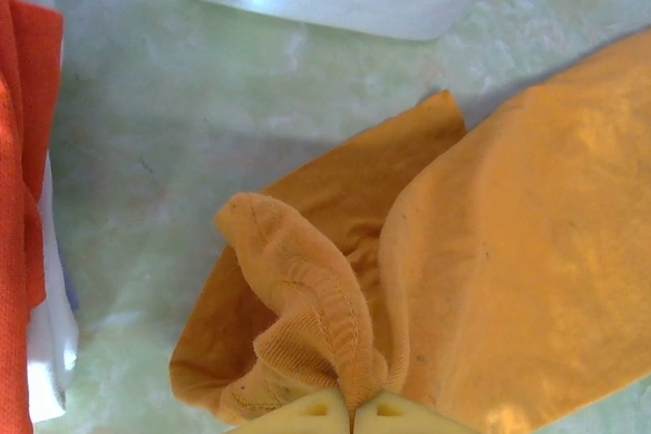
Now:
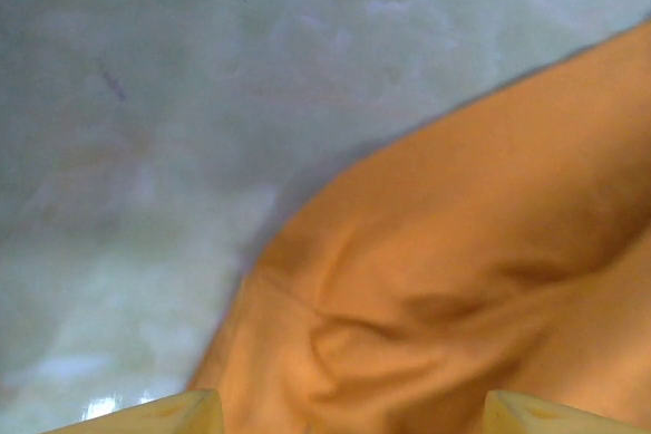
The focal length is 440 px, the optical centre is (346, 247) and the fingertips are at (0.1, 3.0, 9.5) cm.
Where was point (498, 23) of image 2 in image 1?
[337, 121]
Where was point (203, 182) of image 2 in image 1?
[192, 209]
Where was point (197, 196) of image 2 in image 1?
[189, 216]
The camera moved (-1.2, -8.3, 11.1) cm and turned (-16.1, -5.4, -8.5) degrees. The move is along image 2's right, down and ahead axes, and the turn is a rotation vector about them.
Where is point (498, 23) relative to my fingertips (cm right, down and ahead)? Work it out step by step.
Match in image 1: (337, 121)
Lens distortion: small
With the camera's turn undone = (337, 121) rotated by (16.1, 5.4, 8.5) degrees = (412, -26)
Disparity in x = 412 - 498 = -86 px
Pixels from centre = 412 - 346 = 66 px
Depth = (focal length * move right - pixels from centre * move ahead) / disparity = (440 * (-1.2) - 66 * 11.1) / (-86) = (-528 - 732.6) / (-86) = -1260.6 / (-86) = 14.7 cm
Right of the camera = (x - centre x) * depth / focal length = (498 - 346) * 14.7 / 440 = 5.1 cm
Down from the camera = (y - centre y) * depth / focal length = (23 - 247) * 14.7 / 440 = -7.5 cm
Offset = (right, down, depth) - fingertips = (5.1, -7.5, 14.7) - (0.1, 3.0, 9.5) = (5.0, -10.5, 5.2) cm
If I closed now, would that point be between the fingertips? no
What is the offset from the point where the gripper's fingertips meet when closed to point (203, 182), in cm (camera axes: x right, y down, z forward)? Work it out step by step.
Match in image 1: (192, 209)
Lens distortion: small
With the camera's turn undone = (192, 209) rotated by (16.1, 5.4, 8.5) degrees = (245, 60)
Disparity in y = 60 - 182 = -122 px
Pixels from centre = 60 - 247 = -187 px
Depth = (focal length * move down - pixels from centre * move ahead) / disparity = (440 * (-8.3) - (-187) * 11.1) / (-122) = (-3652 - (-2075.7)) / (-122) = -1576.3 / (-122) = 12.9 cm
Right of the camera = (x - centre x) * depth / focal length = (203 - 346) * 12.9 / 440 = -4.2 cm
Down from the camera = (y - centre y) * depth / focal length = (182 - 247) * 12.9 / 440 = -1.9 cm
Offset = (right, down, depth) - fingertips = (-4.2, -1.9, 12.9) - (0.1, 3.0, 9.5) = (-4.3, -4.9, 3.4) cm
If I closed now, would that point be between the fingertips? no
